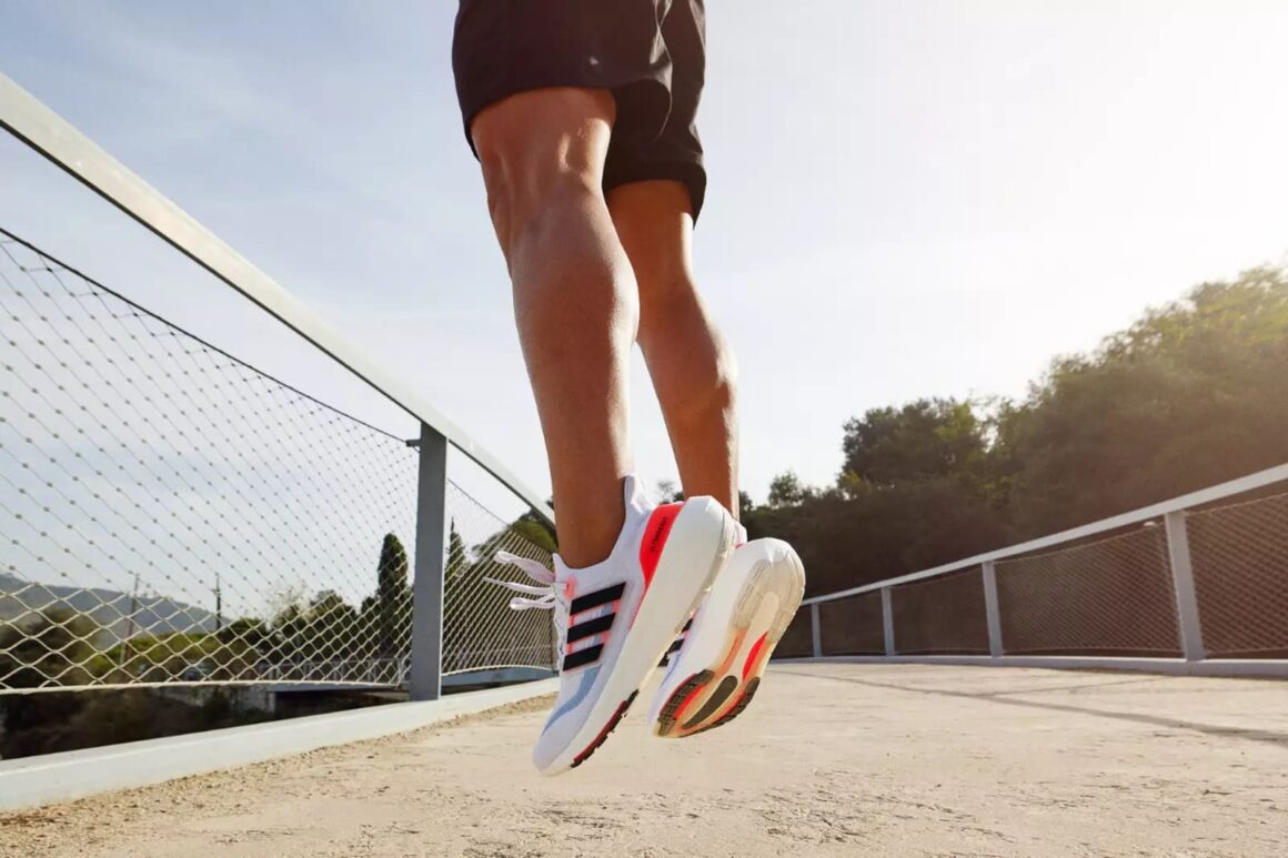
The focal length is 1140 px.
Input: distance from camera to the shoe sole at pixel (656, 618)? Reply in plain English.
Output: Roughly 1.007m.
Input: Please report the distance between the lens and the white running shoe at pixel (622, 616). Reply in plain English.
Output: Somewhere near 1.022m.
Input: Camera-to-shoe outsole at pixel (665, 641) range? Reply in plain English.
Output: Approximately 1.017m.
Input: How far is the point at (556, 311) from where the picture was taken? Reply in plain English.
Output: Close to 1.042m.
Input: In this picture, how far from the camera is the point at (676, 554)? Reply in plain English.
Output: 0.991m, roughly.
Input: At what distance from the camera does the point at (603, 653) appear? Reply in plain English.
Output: The camera is 1.029m from the point at (603, 653).
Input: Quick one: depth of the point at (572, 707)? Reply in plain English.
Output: Looks like 1.025m.
